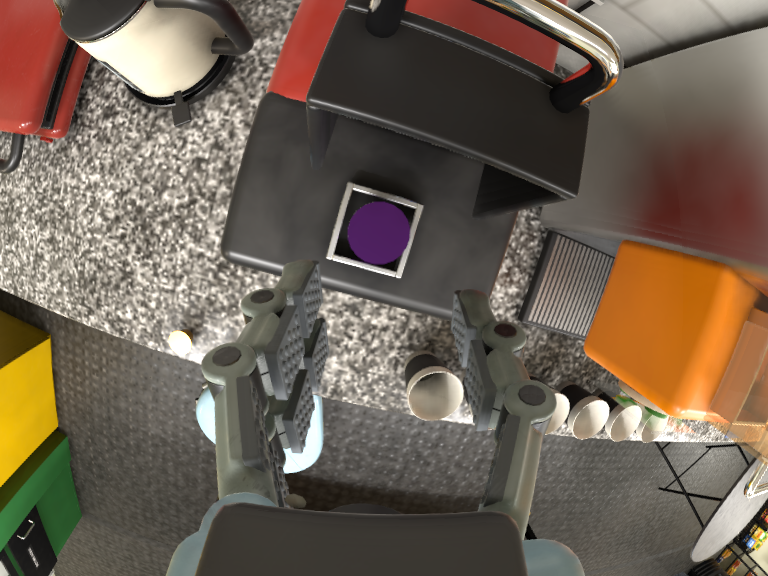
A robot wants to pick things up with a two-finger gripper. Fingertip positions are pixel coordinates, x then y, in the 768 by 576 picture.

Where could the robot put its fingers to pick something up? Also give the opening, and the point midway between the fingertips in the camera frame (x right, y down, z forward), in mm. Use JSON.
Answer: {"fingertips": [[319, 214], [426, 245]], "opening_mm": 73, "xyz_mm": [-6, -38, 245]}

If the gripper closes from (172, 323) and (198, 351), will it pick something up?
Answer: Yes

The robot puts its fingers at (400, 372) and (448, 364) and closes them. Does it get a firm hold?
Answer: Yes

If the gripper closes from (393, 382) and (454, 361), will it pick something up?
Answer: Yes

